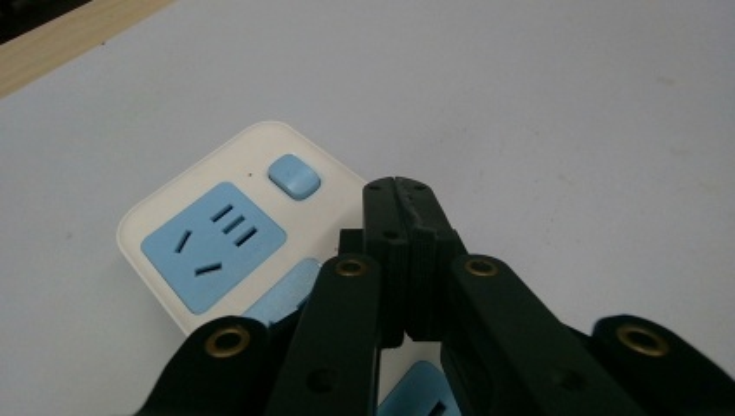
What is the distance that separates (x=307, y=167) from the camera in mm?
127

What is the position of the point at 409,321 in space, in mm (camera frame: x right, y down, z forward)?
(9, 25, 83)

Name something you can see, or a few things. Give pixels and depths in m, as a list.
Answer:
- small blue button (293,175): 0.125 m
- strip (215,224): 0.118 m

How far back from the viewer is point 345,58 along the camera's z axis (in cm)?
19.9

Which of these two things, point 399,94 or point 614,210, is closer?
point 614,210

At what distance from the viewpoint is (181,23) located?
224 mm

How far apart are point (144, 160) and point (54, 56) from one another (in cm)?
14.4

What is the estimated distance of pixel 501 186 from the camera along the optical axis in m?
0.153

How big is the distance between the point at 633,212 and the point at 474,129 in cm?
7.1

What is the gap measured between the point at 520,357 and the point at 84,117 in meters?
0.222

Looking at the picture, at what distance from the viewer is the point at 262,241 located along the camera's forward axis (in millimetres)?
114

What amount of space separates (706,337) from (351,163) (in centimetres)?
13.7

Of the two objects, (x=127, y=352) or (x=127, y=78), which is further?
(x=127, y=78)

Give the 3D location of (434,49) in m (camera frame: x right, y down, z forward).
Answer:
(0.035, -0.085, 0.201)

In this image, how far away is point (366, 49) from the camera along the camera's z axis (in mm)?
202

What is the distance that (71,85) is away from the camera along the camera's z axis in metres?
0.199

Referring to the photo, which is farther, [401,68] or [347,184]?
[401,68]

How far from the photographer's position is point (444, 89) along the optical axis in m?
0.184
